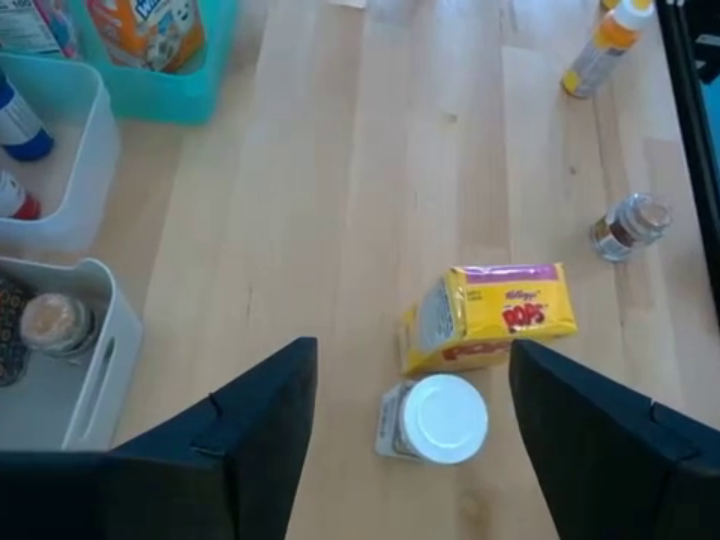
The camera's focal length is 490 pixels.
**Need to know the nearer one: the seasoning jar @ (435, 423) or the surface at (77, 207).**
Of the seasoning jar @ (435, 423) and the surface at (77, 207), nearest the camera position is the seasoning jar @ (435, 423).

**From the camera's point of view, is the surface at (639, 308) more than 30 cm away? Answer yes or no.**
Yes

